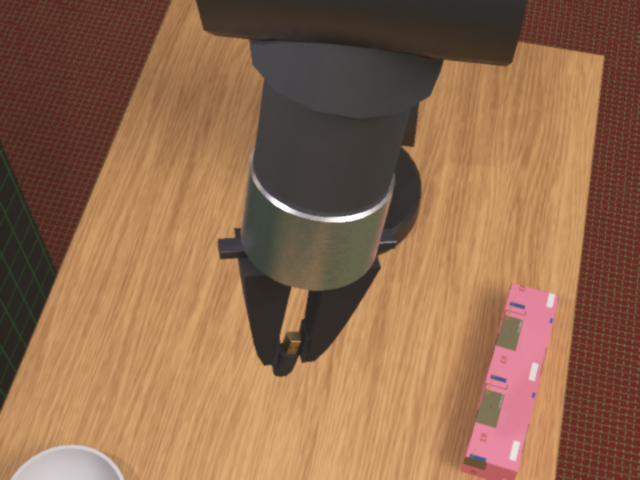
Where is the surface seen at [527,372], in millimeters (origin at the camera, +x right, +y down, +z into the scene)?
(185, 118, 940)

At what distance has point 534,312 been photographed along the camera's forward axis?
0.97 m

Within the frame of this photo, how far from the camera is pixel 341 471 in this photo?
0.93 meters

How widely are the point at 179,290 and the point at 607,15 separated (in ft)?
5.76

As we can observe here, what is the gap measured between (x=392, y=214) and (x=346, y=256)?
533mm

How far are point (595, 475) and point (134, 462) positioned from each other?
3.863ft

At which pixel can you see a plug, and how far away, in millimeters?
(287,354), 607 millimeters

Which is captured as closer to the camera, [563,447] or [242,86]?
[242,86]

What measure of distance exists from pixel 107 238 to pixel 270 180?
0.61 m

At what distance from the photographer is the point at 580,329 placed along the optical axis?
6.704 ft

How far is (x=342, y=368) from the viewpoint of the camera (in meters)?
0.99

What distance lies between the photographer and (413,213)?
1.04m

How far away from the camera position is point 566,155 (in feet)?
3.66

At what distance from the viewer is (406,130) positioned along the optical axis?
0.88 m

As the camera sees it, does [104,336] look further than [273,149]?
Yes

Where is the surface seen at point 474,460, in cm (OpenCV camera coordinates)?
(13.2, 18.8, 90.2)

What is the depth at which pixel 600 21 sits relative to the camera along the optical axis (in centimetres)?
246.6

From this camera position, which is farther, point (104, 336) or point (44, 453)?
point (104, 336)
